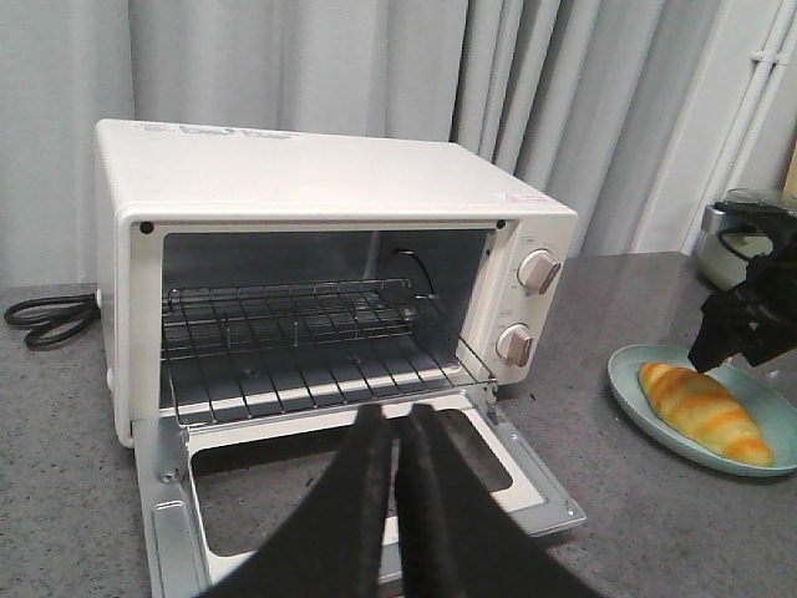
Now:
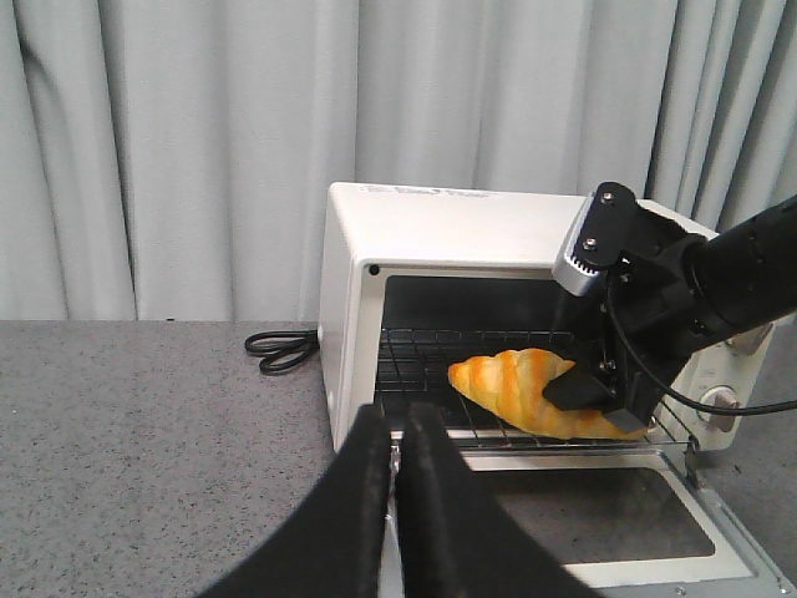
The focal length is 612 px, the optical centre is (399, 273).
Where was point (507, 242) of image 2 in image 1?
[306, 190]
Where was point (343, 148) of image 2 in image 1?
[115, 78]
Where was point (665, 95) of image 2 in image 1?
[467, 35]
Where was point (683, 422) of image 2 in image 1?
[483, 361]
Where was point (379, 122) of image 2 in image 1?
[159, 49]
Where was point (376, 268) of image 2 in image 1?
[149, 226]
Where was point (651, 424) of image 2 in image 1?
[455, 365]
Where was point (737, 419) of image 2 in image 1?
[531, 352]
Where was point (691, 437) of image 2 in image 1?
[491, 376]
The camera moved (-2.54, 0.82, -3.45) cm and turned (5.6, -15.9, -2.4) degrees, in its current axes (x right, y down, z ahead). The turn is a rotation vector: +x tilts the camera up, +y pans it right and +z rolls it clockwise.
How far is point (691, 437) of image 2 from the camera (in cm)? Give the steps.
In image 1: (491, 376)
Lens distortion: small
With the camera's turn undone = (491, 376) rotated by (-5.6, 15.9, 2.4) degrees = (675, 459)
Shift in y = 459 - 437 = 22 px
Pixels from centre = 459 - 273 = 186 px
Depth = (focal length × move down - pixels from centre × move ahead) / shift = (612 × 0.82 - 186 × (-3.45)) / 22 = (501.84 - (-641.7)) / 22 = 1143.54 / 22 = 52.0 cm
